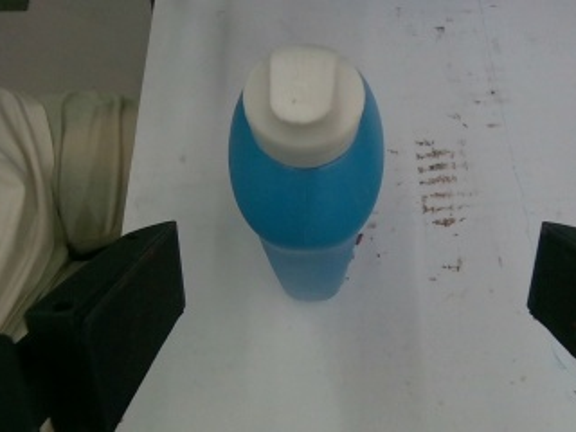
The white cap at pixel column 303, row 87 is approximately 3 cm in width.
